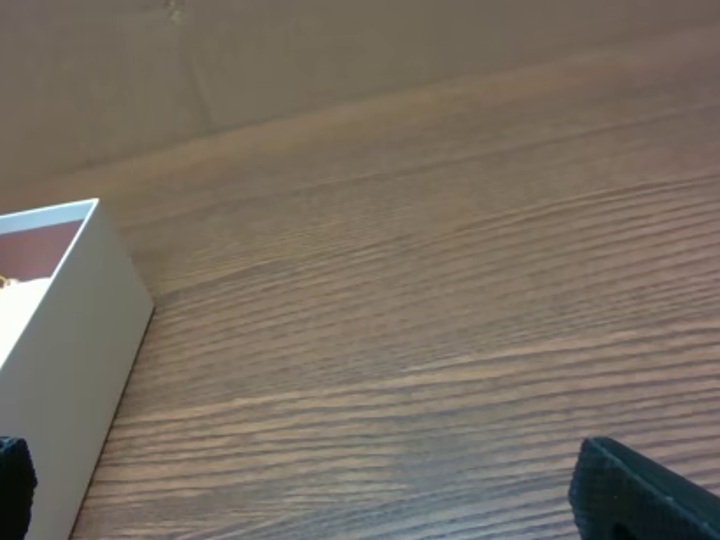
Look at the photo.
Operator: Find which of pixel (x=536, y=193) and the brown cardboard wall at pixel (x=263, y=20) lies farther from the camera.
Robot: the brown cardboard wall at pixel (x=263, y=20)
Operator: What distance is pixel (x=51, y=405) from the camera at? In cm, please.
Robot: 25.5 centimeters
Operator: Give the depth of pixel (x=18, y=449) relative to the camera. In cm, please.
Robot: 8.8 centimeters
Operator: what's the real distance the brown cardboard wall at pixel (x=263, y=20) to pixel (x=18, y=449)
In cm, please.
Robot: 53.0 centimeters
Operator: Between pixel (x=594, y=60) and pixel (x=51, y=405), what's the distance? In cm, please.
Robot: 55.5 centimeters
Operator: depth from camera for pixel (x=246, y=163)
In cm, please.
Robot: 53.2 centimeters
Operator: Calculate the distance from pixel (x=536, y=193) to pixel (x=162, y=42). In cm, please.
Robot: 38.2 centimeters
